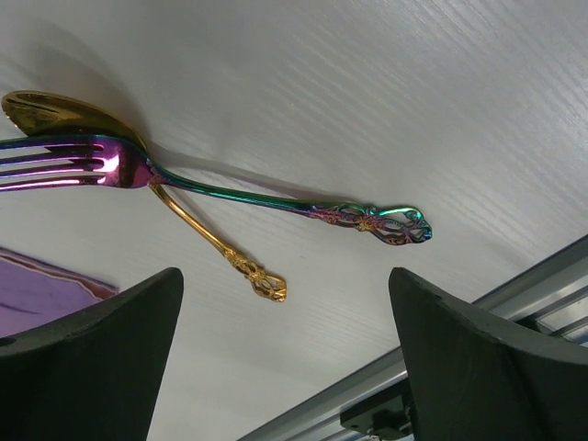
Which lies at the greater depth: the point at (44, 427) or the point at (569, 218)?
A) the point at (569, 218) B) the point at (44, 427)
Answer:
A
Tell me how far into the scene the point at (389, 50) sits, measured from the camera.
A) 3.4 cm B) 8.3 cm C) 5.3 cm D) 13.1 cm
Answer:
D
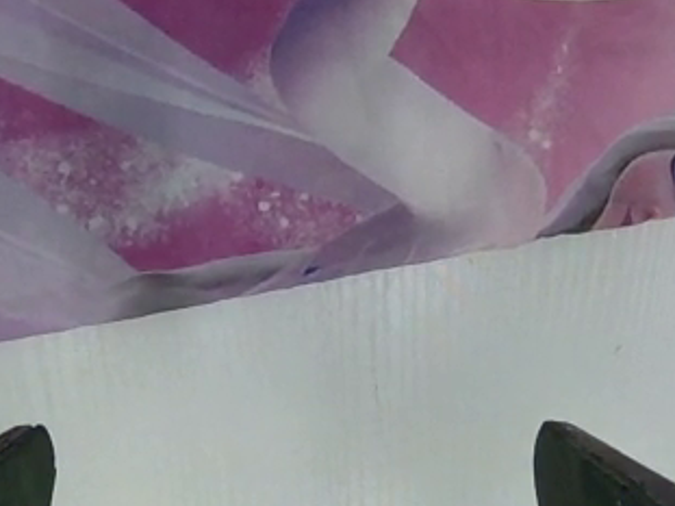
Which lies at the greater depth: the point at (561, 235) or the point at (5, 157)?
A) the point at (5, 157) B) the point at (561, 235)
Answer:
B
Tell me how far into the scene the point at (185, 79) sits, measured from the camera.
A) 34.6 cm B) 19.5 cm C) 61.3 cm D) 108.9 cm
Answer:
B
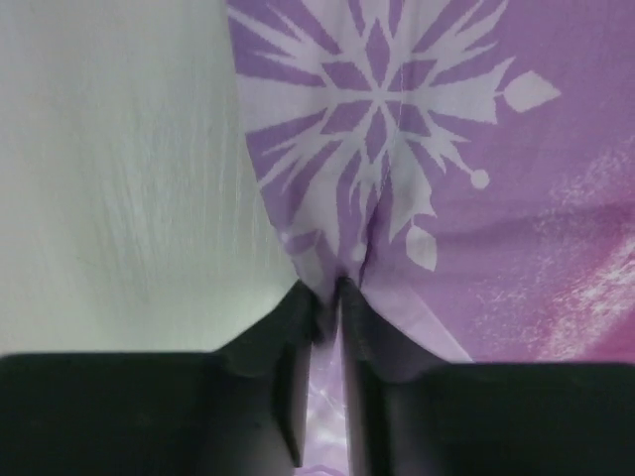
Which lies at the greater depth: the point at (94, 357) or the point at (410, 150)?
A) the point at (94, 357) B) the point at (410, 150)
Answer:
B
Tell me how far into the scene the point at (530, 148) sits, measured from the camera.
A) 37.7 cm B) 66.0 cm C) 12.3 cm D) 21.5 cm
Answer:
C
